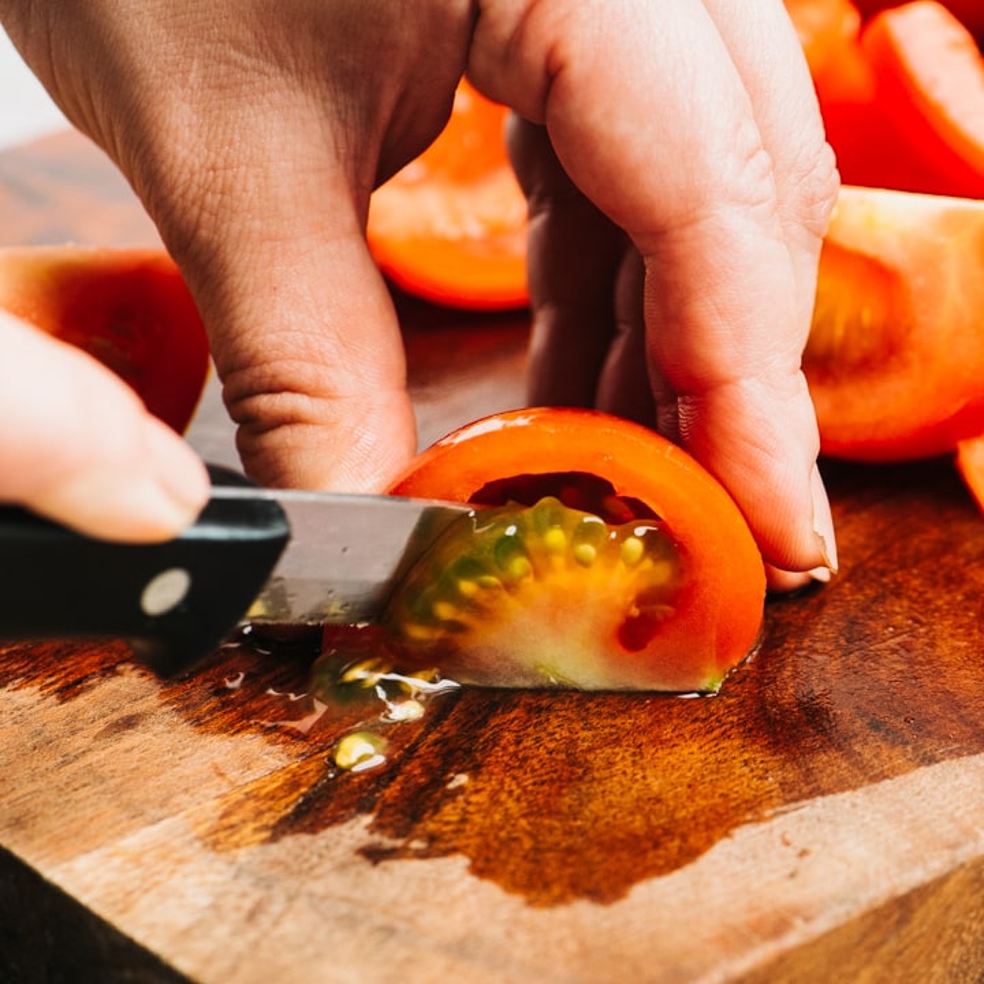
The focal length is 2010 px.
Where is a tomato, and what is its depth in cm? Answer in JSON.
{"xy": [580, 559], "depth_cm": 27.0}
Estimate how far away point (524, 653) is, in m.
0.28
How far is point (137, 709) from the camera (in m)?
0.27
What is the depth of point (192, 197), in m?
0.28
